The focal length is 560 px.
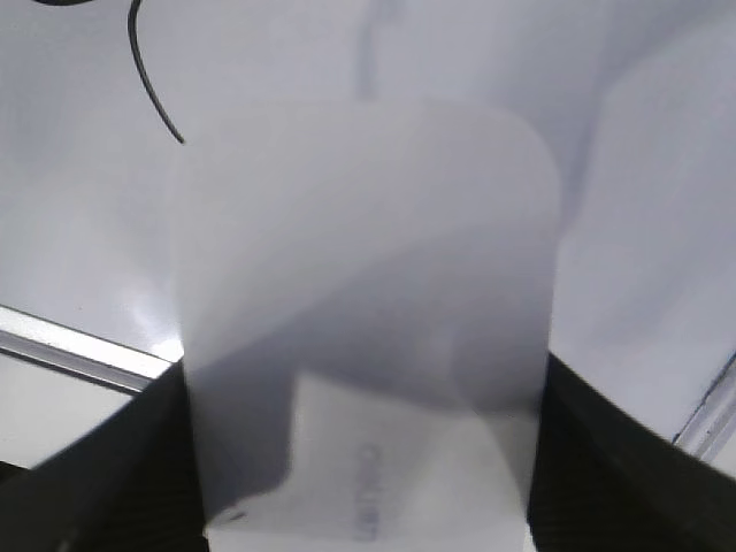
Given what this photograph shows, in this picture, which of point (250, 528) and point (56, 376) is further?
point (56, 376)

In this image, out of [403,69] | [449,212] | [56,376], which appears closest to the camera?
[449,212]

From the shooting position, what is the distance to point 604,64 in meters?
0.189

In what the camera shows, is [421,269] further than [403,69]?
No

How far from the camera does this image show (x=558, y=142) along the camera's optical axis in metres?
0.199

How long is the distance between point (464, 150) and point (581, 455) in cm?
4.8

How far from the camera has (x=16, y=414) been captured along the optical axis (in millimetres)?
234

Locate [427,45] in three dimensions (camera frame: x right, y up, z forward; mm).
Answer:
(19, 69, 187)

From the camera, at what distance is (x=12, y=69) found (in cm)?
18.8

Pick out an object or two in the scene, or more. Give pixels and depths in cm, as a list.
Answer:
- eraser (368, 334): 9.5 cm

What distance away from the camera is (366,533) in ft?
0.345

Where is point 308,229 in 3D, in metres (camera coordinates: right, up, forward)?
(-0.010, 0.004, 0.089)

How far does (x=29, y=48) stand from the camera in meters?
0.186

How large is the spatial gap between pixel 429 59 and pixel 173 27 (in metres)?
0.084

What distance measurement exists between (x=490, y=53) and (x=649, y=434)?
141 millimetres

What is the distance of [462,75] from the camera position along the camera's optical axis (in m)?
0.191

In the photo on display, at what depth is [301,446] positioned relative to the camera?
0.328 ft
